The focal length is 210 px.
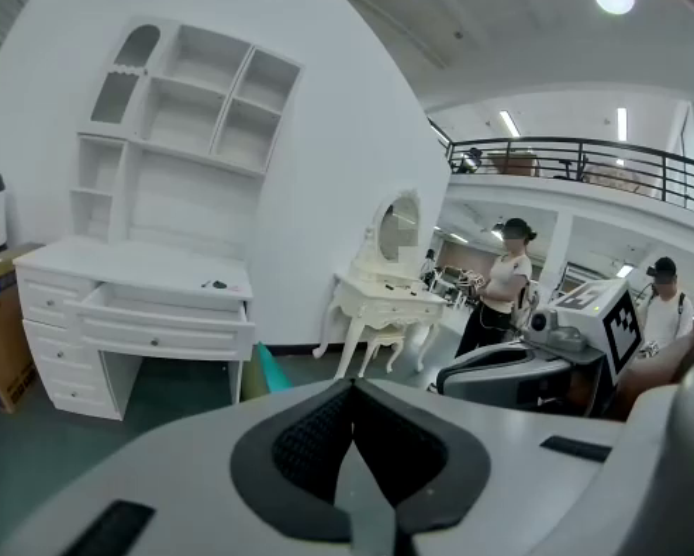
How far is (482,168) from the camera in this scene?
3757mm

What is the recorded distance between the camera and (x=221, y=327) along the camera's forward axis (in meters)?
0.59

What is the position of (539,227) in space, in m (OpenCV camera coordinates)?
(3.794, -0.989, 3.269)

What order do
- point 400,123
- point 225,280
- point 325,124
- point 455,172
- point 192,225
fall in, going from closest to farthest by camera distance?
1. point 225,280
2. point 192,225
3. point 325,124
4. point 400,123
5. point 455,172

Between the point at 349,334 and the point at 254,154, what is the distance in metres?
1.28

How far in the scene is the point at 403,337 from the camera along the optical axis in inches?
68.31

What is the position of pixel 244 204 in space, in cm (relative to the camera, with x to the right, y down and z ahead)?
(-61.8, -43.9, 117.1)

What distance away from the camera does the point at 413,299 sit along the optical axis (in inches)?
60.70

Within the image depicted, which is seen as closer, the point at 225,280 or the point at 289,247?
the point at 225,280

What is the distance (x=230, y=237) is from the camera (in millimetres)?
1186

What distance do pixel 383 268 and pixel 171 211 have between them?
158.7 centimetres

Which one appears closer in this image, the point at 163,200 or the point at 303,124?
the point at 163,200

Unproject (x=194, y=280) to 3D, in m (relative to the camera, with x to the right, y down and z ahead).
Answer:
(-0.603, 0.013, 0.744)

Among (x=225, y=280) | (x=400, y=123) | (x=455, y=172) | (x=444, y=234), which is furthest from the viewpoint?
(x=444, y=234)

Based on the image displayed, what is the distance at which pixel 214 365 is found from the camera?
1.29 meters

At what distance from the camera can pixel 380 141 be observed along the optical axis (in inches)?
57.74

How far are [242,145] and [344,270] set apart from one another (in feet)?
3.70

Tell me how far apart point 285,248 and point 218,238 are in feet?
1.40

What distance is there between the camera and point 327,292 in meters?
1.68

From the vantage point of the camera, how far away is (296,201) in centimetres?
133.0

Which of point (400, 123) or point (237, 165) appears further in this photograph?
point (400, 123)

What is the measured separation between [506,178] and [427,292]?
3052 mm

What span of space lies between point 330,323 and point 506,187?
151.33 inches
